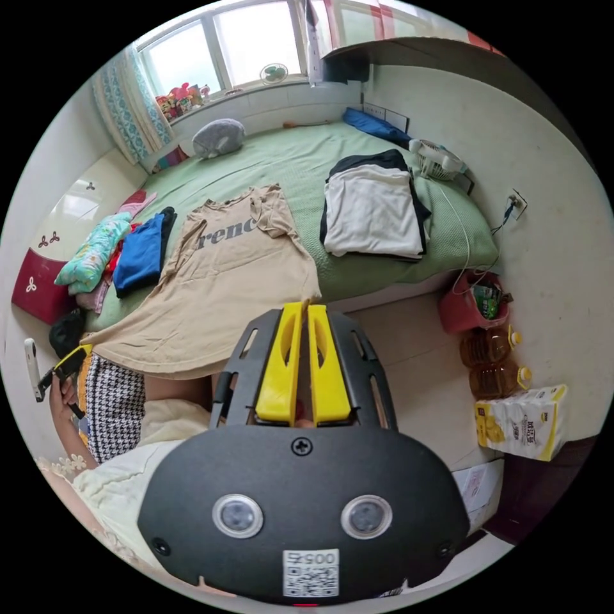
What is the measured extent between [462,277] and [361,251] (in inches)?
22.83

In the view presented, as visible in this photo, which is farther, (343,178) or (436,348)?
(436,348)

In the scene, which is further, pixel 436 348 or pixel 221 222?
pixel 436 348

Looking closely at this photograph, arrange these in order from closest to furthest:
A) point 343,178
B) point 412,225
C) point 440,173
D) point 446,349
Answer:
point 412,225, point 343,178, point 440,173, point 446,349

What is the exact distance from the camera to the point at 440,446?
0.602 meters

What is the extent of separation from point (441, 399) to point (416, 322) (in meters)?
0.444

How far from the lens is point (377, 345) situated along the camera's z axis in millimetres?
850

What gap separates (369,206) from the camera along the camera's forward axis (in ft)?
1.371

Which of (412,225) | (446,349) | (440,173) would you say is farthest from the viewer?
(446,349)

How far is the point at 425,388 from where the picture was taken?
0.739 meters

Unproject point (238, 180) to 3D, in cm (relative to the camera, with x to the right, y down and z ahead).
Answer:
(-34.1, -62.3, 68.8)

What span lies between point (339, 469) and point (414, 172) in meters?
0.993

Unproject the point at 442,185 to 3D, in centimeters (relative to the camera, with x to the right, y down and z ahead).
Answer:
(60.2, -56.0, 54.3)

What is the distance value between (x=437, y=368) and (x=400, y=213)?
793 millimetres

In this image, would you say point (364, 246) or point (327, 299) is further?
point (327, 299)

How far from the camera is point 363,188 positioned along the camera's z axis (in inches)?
16.99

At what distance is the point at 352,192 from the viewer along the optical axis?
1.460 feet

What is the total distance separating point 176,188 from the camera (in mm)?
819

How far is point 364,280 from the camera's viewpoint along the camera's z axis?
49.1 centimetres

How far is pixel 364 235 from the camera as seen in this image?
412mm

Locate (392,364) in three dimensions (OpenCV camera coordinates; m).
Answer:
(0.416, 0.271, 0.807)

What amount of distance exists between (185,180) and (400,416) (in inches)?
75.75

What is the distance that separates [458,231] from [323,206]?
486 mm
